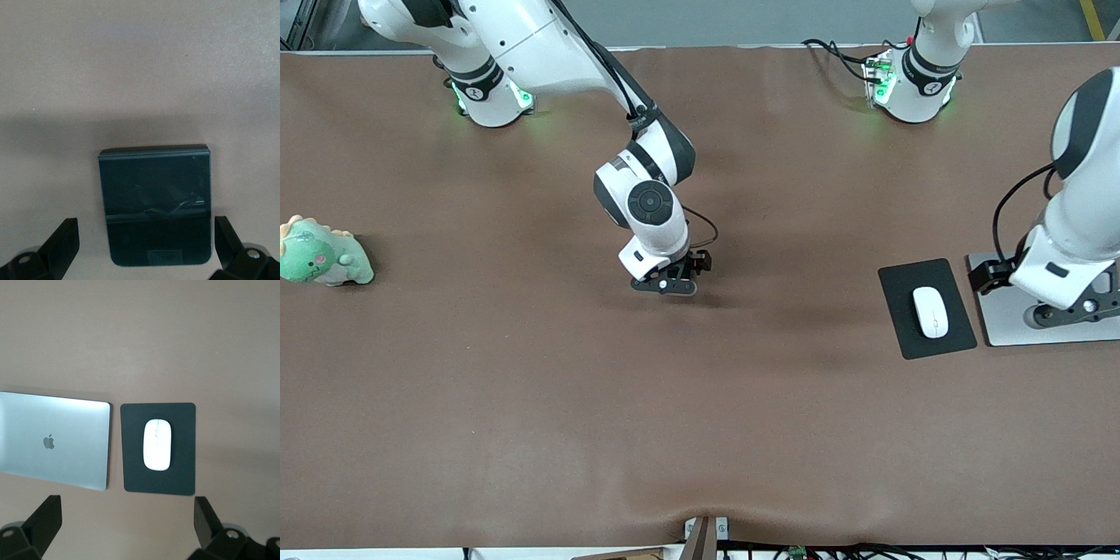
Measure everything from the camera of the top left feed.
Operator: the depth at the black phone located at <154, 196> (centimeters)? No need to be exact. Format: JSON
Robot: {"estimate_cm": 14}
Operator: Does a 10 centimetres opening suffice to grasp the black phone located at <154, 196> across its width? Format: JSON
Robot: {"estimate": true}
